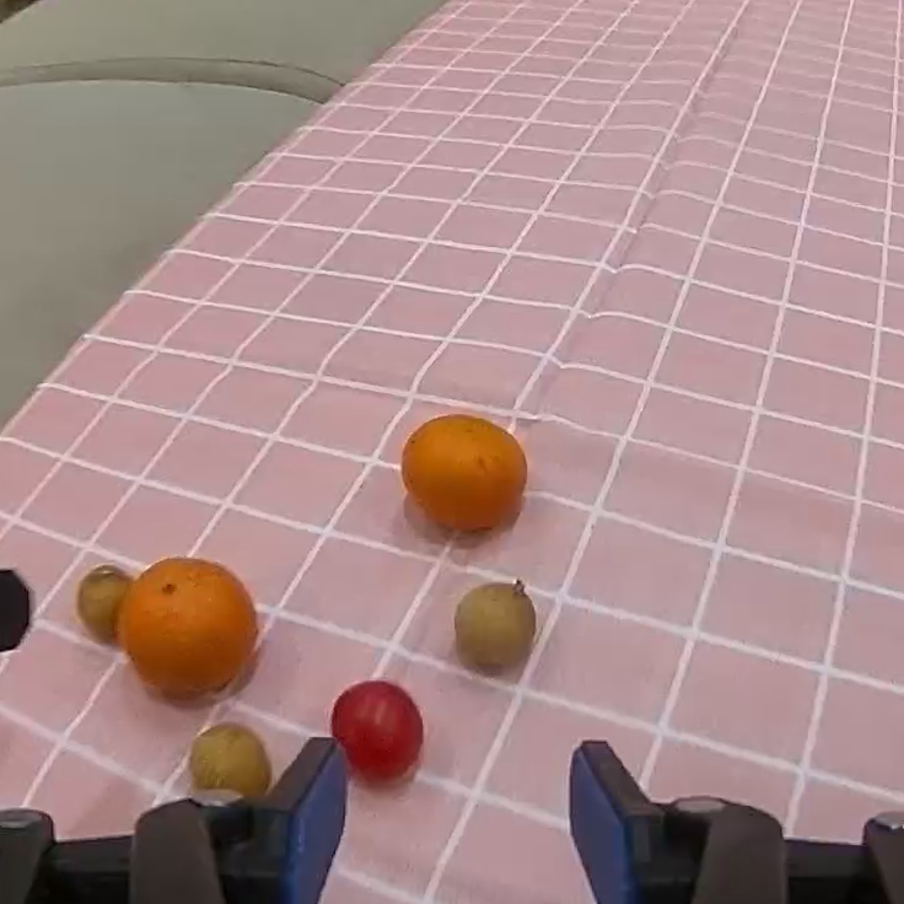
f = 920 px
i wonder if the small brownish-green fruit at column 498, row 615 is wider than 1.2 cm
Yes.
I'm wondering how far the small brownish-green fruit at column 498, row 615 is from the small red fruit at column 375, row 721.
5.2 cm.
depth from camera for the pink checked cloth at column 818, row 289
41.4 cm.
